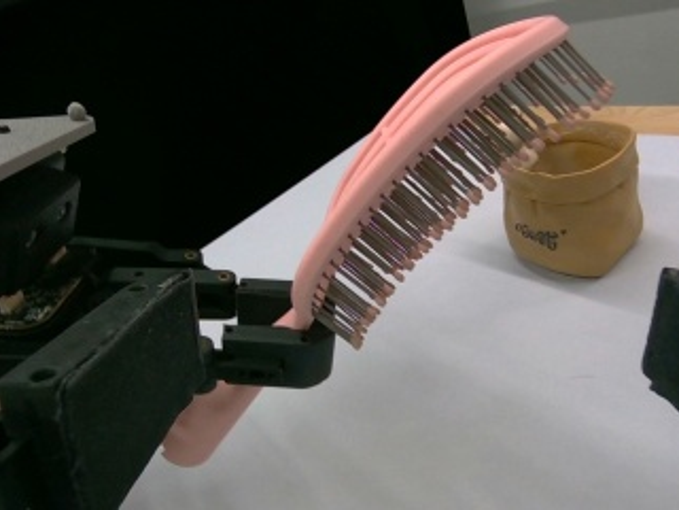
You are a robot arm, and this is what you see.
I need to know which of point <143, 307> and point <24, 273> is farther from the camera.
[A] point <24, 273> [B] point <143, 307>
[A] point <24, 273>

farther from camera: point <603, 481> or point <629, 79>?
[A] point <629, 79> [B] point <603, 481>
[A] point <629, 79>

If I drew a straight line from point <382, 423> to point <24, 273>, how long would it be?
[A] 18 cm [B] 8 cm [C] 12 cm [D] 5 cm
[A] 18 cm

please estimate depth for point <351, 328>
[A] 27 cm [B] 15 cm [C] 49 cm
[B] 15 cm

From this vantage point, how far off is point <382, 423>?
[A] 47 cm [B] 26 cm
[B] 26 cm

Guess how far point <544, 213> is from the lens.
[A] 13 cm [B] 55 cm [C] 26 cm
[C] 26 cm

